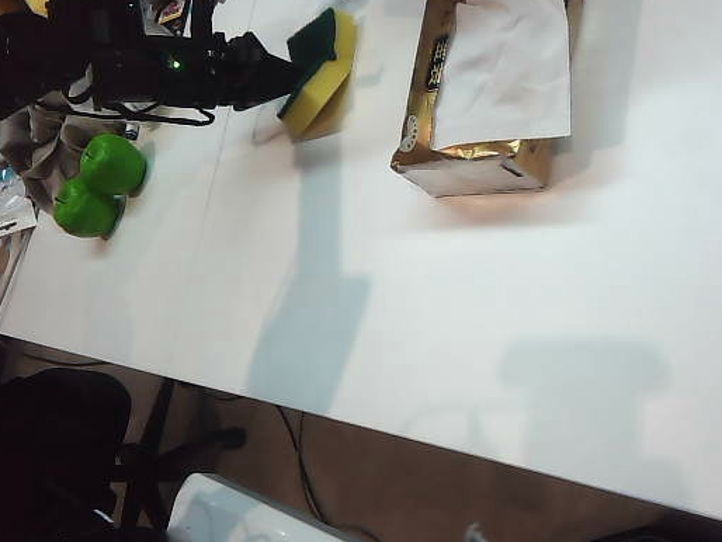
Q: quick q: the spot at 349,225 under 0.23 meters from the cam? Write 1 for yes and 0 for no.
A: 0
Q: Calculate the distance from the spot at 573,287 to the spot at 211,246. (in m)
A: around 0.452 meters
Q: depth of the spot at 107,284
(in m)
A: around 0.913 meters
